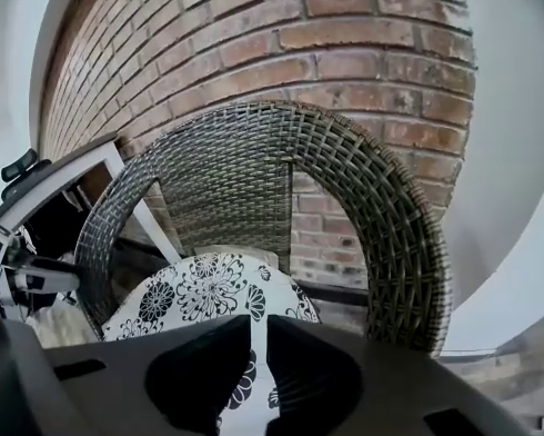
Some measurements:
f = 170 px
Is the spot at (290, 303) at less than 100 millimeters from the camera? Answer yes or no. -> No.
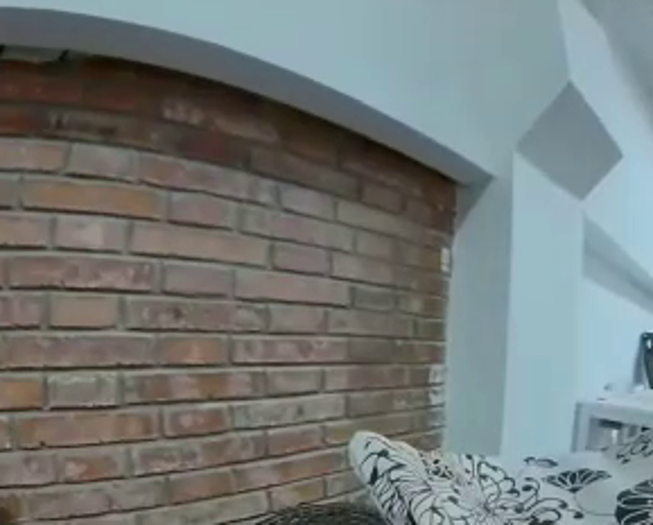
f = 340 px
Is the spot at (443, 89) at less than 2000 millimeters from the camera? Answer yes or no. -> Yes.
